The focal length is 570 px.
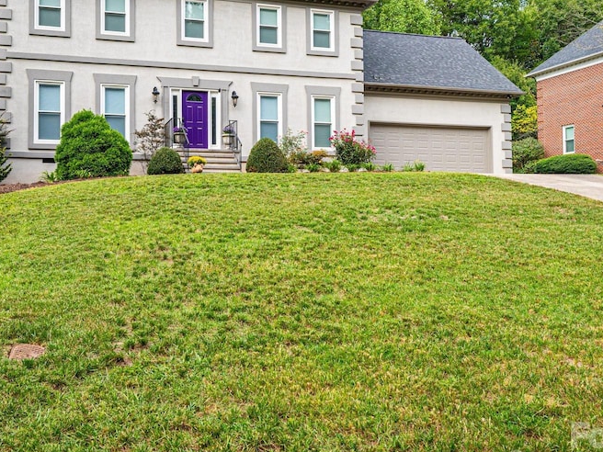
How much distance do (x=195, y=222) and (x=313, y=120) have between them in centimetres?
997

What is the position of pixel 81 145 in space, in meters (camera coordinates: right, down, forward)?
(-5.32, -1.94, 13.41)

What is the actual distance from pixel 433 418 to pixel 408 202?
676cm

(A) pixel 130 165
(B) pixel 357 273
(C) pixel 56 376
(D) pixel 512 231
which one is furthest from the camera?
(A) pixel 130 165

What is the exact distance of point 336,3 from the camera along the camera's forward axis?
59.8 feet

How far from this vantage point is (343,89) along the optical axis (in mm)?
18287

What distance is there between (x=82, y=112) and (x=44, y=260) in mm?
7818

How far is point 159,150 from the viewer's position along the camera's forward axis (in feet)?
48.0

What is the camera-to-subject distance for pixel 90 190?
1086 centimetres

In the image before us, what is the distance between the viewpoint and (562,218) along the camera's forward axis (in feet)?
32.2

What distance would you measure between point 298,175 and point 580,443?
9804 millimetres

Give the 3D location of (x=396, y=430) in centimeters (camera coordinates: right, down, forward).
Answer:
(59, 129, 379)

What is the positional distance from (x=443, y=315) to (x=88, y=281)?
3849 mm

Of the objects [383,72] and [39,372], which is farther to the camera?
[383,72]

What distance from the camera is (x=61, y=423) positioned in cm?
363

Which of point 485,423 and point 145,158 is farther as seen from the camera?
point 145,158

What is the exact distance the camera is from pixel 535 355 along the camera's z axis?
16.1 ft

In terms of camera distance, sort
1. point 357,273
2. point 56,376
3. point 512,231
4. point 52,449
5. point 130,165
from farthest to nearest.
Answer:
1. point 130,165
2. point 512,231
3. point 357,273
4. point 56,376
5. point 52,449

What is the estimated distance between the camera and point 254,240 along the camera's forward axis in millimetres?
8088

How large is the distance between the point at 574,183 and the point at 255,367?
11.6m

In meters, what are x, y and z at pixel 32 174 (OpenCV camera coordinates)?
(-7.31, -1.41, 15.01)

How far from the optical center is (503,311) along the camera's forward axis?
19.1ft

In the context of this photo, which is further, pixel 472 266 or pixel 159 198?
pixel 159 198
